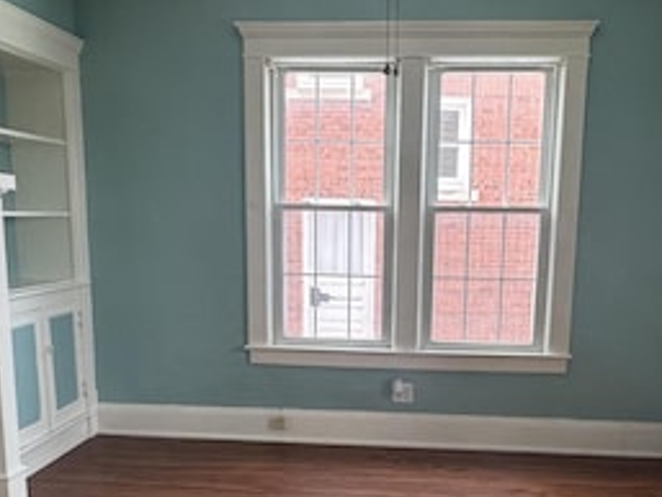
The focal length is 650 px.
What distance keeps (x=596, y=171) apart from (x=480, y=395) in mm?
1403

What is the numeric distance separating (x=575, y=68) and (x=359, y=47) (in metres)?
1.16

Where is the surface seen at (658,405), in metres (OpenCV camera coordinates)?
(1.89, 0.91, 3.50)

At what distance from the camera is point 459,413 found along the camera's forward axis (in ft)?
12.1

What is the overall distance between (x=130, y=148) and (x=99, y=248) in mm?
612

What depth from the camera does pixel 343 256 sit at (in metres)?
3.86

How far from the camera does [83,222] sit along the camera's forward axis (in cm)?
397

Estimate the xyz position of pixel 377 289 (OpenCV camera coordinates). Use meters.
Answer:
(0.29, 0.27, 3.83)

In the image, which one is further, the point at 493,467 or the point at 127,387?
the point at 127,387

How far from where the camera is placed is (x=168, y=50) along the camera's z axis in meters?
3.92

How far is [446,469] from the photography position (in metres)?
3.33

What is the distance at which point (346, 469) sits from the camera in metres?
3.35

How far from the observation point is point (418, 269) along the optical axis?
374 centimetres

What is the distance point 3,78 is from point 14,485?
2.21m

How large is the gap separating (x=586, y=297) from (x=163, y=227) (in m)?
2.46

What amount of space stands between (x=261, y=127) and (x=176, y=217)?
0.72 meters

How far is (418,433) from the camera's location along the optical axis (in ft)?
12.2

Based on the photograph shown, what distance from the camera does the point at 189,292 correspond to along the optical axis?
396 cm

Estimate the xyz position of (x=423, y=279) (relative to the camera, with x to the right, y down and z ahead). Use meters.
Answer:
(0.55, 0.20, 3.75)
